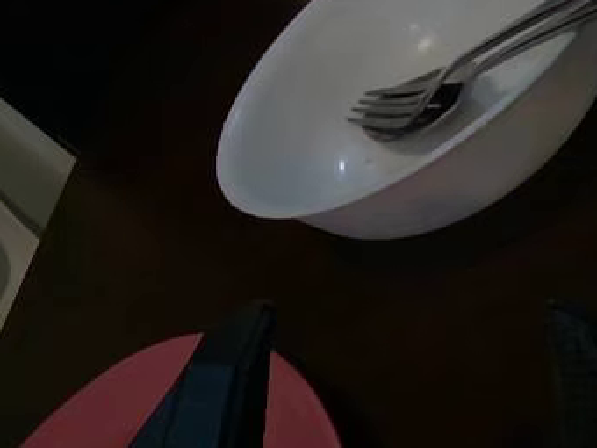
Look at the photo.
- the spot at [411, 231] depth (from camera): 21.0cm
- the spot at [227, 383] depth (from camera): 8.4cm
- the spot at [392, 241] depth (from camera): 23.9cm
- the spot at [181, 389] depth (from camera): 8.4cm
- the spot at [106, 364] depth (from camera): 33.5cm
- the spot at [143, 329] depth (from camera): 33.1cm
